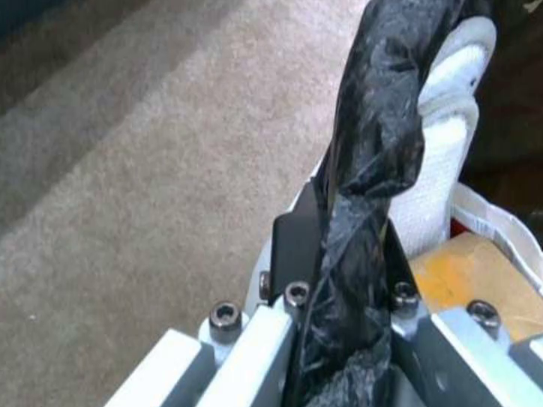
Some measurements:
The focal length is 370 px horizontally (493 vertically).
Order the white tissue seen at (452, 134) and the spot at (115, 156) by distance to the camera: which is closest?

The nearer one is the white tissue seen at (452, 134).

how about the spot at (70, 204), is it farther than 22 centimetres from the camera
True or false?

True

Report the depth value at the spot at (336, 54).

Roughly 72.2 centimetres from the viewpoint.

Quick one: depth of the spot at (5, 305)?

41.7 centimetres from the camera.

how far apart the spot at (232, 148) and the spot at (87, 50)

That's roughly 26.9 centimetres.

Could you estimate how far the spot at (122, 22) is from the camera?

I'd say 65.4 centimetres.

